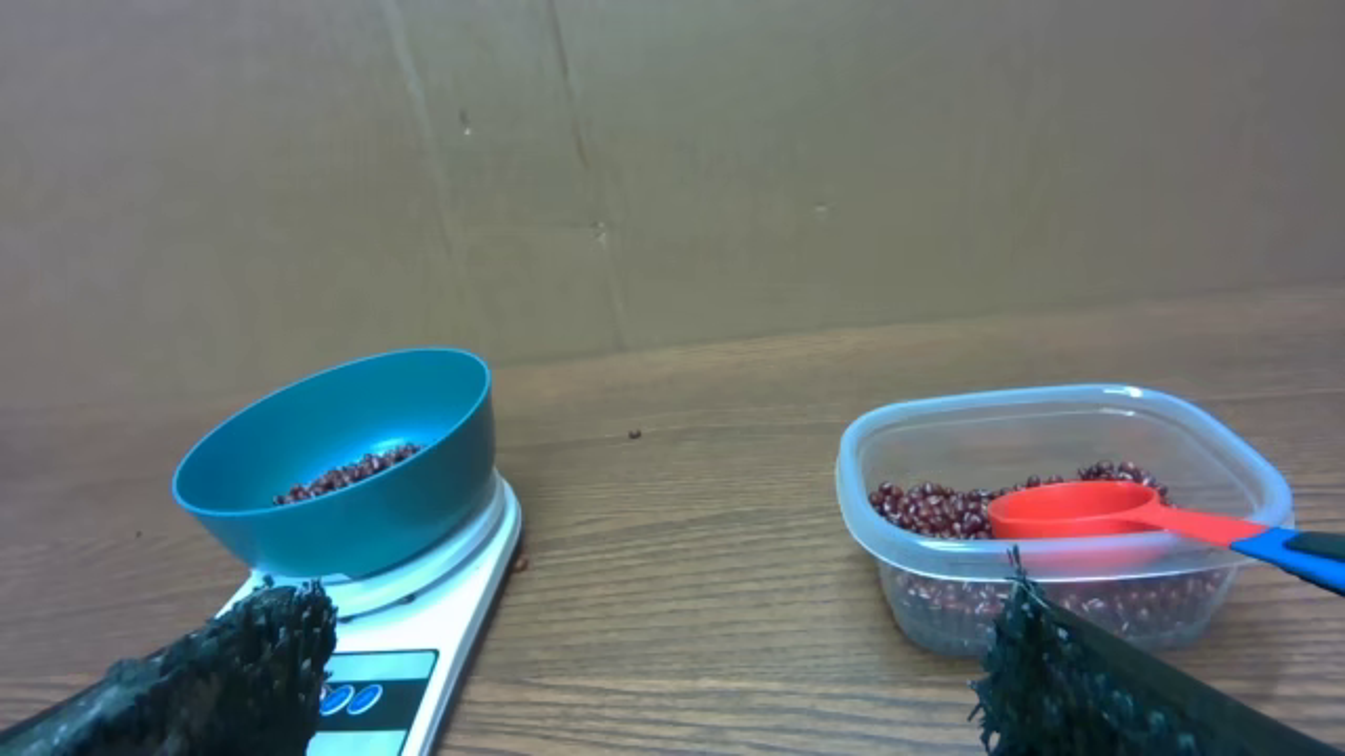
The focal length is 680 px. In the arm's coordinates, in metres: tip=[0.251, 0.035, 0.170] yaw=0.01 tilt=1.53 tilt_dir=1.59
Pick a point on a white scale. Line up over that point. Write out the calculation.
White scale: pixel (412, 610)
Going straight down, the gripper lands: below the picture
Gap right in the picture ≈ -0.160 m
Gap up in the picture ≈ 0.183 m
Picture right, in the arm's axes = (cos(yaw), sin(yaw)) = (cos(0.01), sin(0.01)) = (1.000, 0.010)
Picture up, in the arm's axes = (-sin(yaw), cos(yaw)) = (-0.010, 1.000)
Move = gap right × picture right + gap up × picture up = -0.160 × (1.000, 0.010) + 0.183 × (-0.010, 1.000) = (-0.162, 0.181) m
Target = tip + move = (0.251, 0.035) + (-0.162, 0.181) = (0.089, 0.216) m
Length of the move = √((-0.162)² + 0.181²) = 0.243 m
Lined up already (within 0.02 m)? 0.243 ≥ 0.02, so no
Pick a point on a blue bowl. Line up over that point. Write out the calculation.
Blue bowl: pixel (400, 397)
Going straight down, the gripper lands: below the picture
Gap right in the picture ≈ -0.201 m
Gap up in the picture ≈ 0.324 m
Picture right, in the arm's axes = (cos(yaw), sin(yaw)) = (cos(0.01), sin(0.01)) = (1.000, 0.010)
Picture up, in the arm's axes = (-sin(yaw), cos(yaw)) = (-0.010, 1.000)
Move = gap right × picture right + gap up × picture up = -0.201 × (1.000, 0.010) + 0.324 × (-0.010, 1.000) = (-0.204, 0.322) m
Target = tip + move = (0.251, 0.035) + (-0.204, 0.322) = (0.047, 0.357) m
Length of the move = √((-0.204)² + 0.322²) = 0.381 m
Lined up already (within 0.02 m)? 0.381 ≥ 0.02, so no
